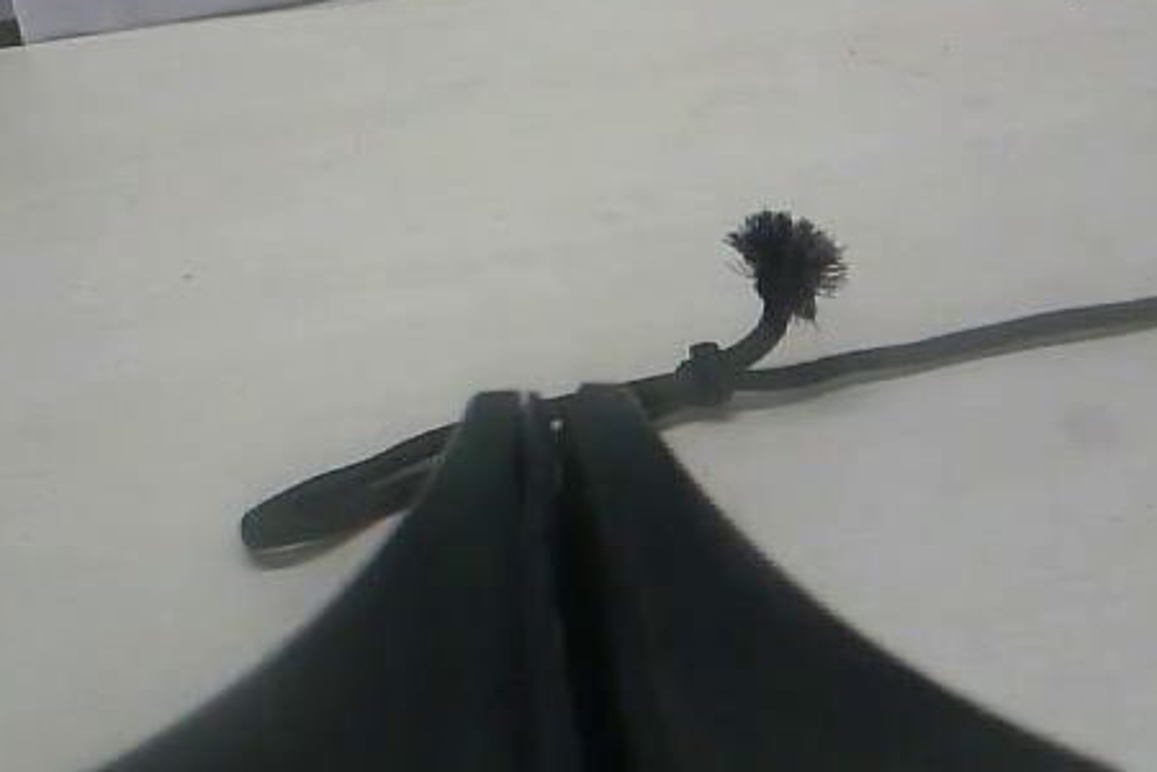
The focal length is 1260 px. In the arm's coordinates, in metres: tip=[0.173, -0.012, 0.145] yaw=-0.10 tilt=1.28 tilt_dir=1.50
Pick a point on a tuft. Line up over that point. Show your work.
Tuft: at (798, 258)
Spot straight below the gripper: below the image
Offset right in the image ≈ 0.070 m
Offset up in the image ≈ 0.254 m
Image right, in the arm's axes = (cos(yaw), sin(yaw)) = (cos(-0.10), sin(-0.10)) = (0.995, -0.100)
Image up, in the arm's axes = (-sin(yaw), cos(yaw)) = (0.100, 0.995)
Move = offset right * image right + offset up * image up = 0.070 * (0.995, -0.100) + 0.254 * (0.100, 0.995) = (0.095, 0.246) m
Target = tip + move = (0.173, -0.012) + (0.095, 0.246) = (0.268, 0.234) m
Distance to move = sqrt(0.095^2 + 0.246^2) = 0.264 m
Lined up before the move (within 0.02 m)? 0.264 >= 0.02, so no
